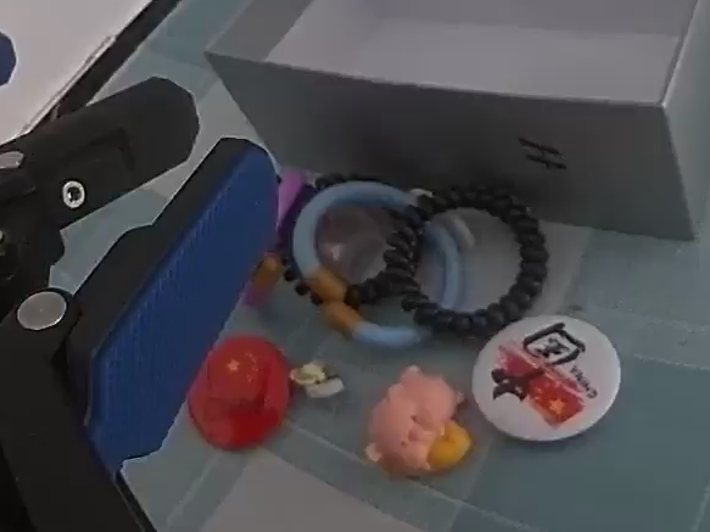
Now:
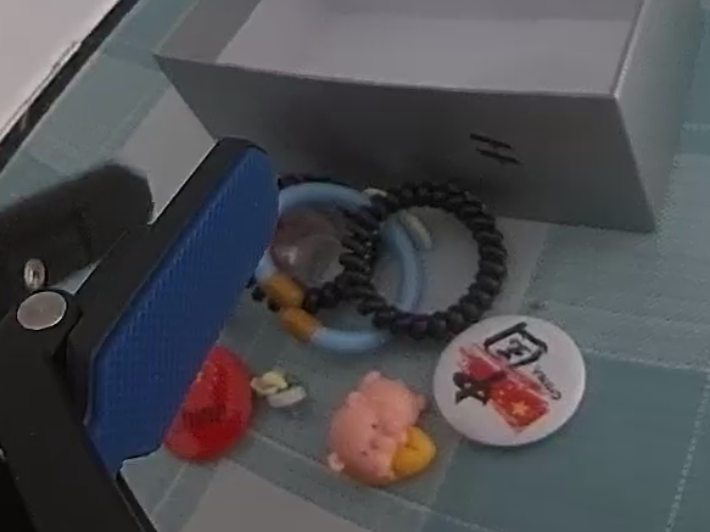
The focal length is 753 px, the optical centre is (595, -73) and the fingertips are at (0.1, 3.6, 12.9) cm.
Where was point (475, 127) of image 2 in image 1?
[524, 132]
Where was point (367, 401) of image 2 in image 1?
[407, 393]
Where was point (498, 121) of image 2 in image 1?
[547, 126]
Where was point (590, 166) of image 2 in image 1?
[635, 173]
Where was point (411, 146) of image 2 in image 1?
[458, 149]
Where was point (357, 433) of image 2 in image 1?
[397, 425]
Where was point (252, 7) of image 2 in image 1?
[303, 9]
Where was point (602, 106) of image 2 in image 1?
[650, 115]
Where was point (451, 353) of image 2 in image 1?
[490, 350]
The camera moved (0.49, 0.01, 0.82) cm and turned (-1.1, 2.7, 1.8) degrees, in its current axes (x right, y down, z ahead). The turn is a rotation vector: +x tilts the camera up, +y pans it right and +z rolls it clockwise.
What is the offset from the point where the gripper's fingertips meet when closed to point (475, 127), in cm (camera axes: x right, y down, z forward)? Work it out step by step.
In image 1: (524, 132)
Lens distortion: too large to triangulate
Estimated depth ≈ 20.2 cm
Right of the camera ≈ -3.3 cm
Down from the camera ≈ 5.5 cm
From the fingertips = (right, down, depth) - fingertips = (-3.3, 5.5, 20.2) - (0.1, 3.6, 12.9) = (-3.4, 1.9, 7.3) cm
Between the fingers? no
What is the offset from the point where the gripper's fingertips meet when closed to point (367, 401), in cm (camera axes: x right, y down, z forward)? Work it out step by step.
In image 1: (407, 393)
Lens distortion: too large to triangulate
Estimated depth ≈ 16.3 cm
Right of the camera ≈ -6.0 cm
Down from the camera ≈ 12.5 cm
From the fingertips = (right, down, depth) - fingertips = (-6.0, 12.5, 16.3) - (0.1, 3.6, 12.9) = (-6.1, 8.9, 3.4) cm
Between the fingers? no
